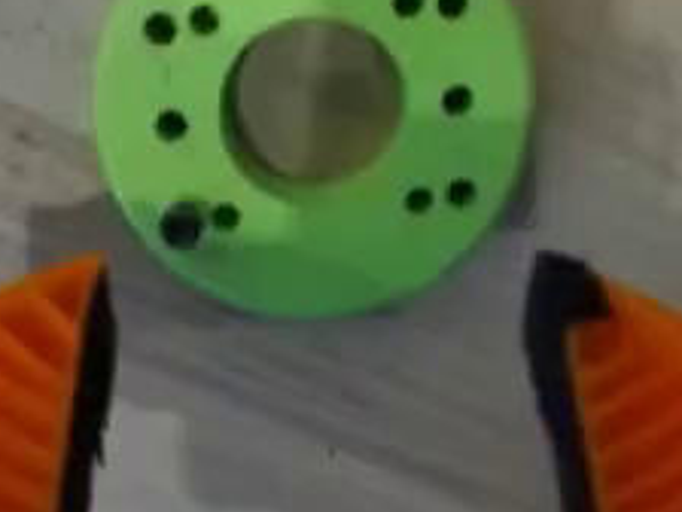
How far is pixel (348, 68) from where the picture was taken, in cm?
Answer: 23.3 centimeters
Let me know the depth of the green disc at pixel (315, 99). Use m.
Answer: 0.235 meters
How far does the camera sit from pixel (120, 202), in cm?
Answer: 22.5 centimeters
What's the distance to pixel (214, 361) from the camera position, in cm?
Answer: 25.6 centimeters
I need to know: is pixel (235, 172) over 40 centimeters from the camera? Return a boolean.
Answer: False
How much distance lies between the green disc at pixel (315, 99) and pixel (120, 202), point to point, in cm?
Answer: 4.6 centimeters
